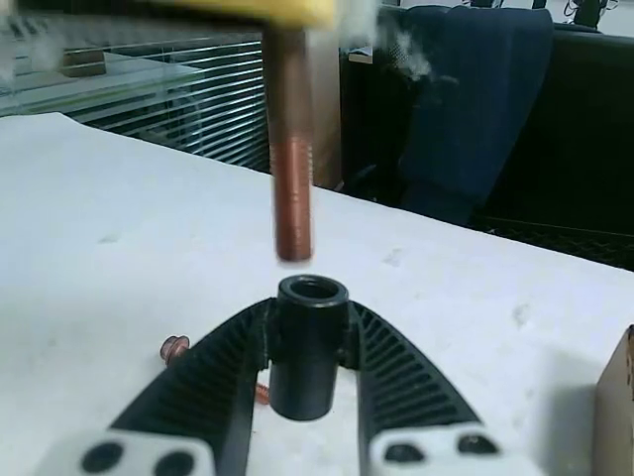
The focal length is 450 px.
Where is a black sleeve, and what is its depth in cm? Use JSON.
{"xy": [309, 343], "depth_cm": 12.5}
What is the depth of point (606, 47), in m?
0.443
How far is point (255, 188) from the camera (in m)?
0.475
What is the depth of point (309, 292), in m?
0.139
